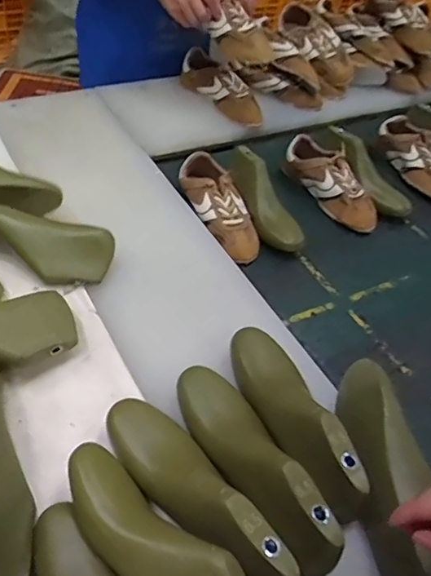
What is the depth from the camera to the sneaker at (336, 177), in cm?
97.0
